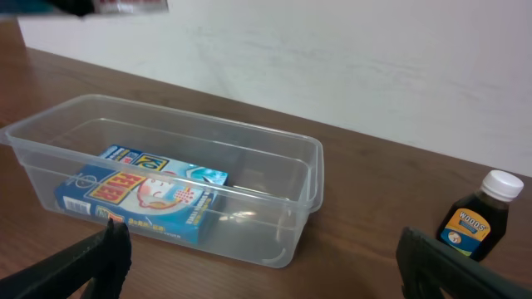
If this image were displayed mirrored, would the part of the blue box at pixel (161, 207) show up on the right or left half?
Right.
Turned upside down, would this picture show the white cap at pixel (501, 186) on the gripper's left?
Yes.
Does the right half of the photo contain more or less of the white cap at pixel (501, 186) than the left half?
More.
